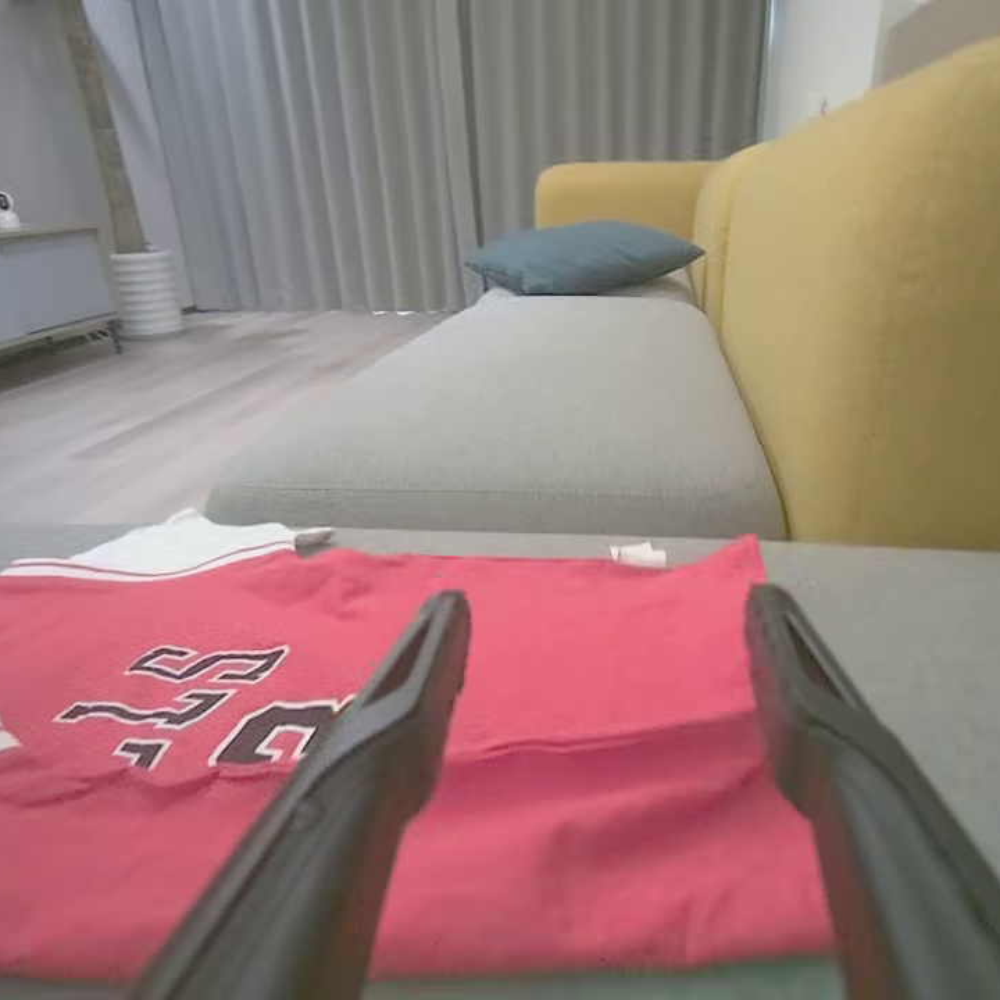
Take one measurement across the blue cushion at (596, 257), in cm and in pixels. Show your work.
Real size ~ 58.8 cm
Endpoints: (471, 257), (696, 257)
Size in pixels = 696 - 471 = 225 px
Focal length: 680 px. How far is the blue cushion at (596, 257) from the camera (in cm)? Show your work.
Distance from the camera = focal length * real size / size in pixels = 680 * 58.8 / 225 = 177.7 cm
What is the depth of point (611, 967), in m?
0.180
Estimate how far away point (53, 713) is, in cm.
27.3
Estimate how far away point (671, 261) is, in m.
1.681
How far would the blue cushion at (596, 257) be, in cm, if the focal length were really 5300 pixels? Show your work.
Distance from the camera = focal length * real size / size in pixels = 5300 * 58.8 / 225 = 1385.1 cm
